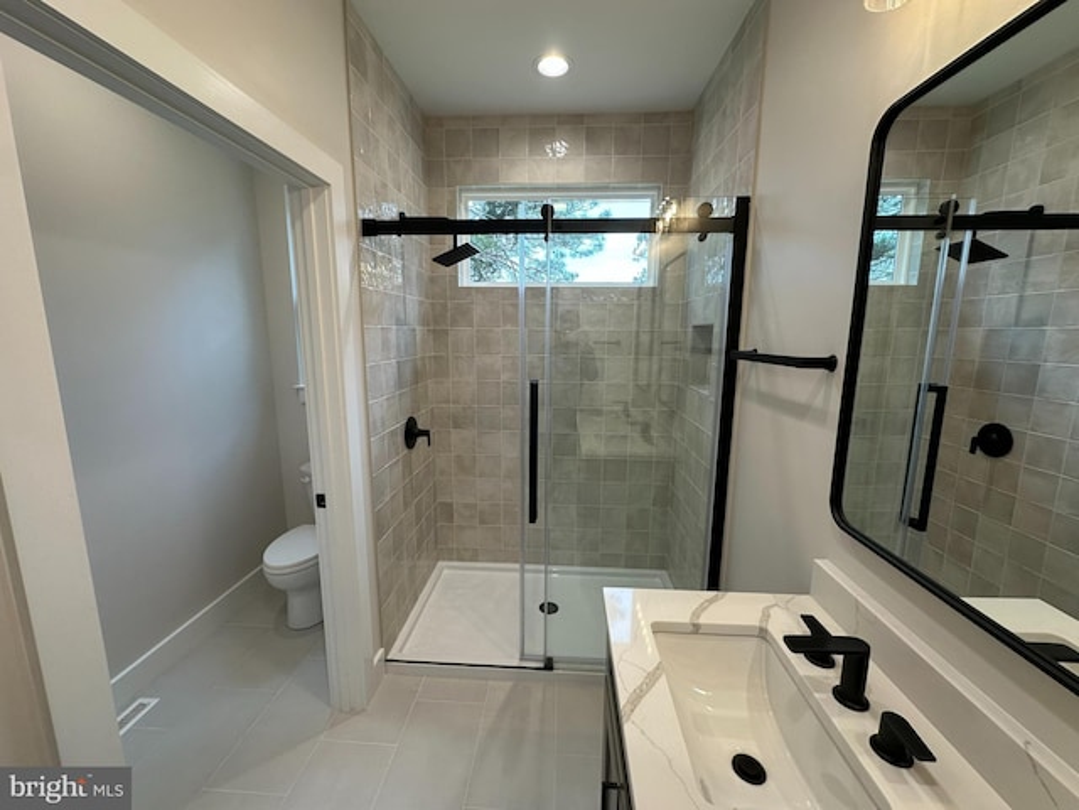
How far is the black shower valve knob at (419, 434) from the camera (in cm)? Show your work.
Opposite edges: (411, 415), (411, 450)
Physical span ≈ 19.3 cm
Span in pixels = 450 − 415 = 35 px
Focal length ≈ 420 px
Distance from the camera = focal length × physical span / span in pixels = 420 × 19.3 / 35 = 231.6 cm
